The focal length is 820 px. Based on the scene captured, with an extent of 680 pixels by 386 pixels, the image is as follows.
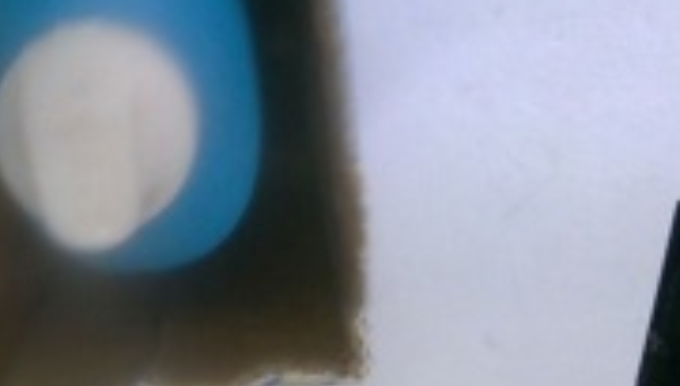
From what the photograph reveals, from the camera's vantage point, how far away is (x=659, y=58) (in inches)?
12.99

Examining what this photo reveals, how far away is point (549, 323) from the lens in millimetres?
358

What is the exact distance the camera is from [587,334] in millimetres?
361

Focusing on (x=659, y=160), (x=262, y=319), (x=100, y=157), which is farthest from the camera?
(x=659, y=160)

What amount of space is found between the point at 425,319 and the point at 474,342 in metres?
0.02

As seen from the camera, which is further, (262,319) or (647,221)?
(647,221)

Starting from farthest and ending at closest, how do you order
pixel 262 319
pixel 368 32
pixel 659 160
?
pixel 659 160 → pixel 368 32 → pixel 262 319

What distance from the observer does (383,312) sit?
0.35 meters

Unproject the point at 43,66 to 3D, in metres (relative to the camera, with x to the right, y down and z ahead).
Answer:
(-0.046, -0.020, 0.122)

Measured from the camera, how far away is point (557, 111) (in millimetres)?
332

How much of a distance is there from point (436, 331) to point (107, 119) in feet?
0.83

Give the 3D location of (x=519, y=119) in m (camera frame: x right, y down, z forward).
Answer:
(0.065, -0.028, 0.332)

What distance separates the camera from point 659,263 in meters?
0.36

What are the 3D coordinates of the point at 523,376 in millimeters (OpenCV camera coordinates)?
(73, 76, 364)

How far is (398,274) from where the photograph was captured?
346 mm

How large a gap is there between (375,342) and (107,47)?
25.0cm

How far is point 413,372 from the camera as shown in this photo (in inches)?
14.15

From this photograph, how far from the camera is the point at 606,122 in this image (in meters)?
0.34

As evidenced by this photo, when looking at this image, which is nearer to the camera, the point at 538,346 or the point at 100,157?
the point at 100,157

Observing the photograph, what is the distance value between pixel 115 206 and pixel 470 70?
22.3cm

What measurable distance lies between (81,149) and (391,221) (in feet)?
0.74

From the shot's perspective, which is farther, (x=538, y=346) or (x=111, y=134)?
(x=538, y=346)

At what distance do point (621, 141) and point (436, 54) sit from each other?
7.8 centimetres
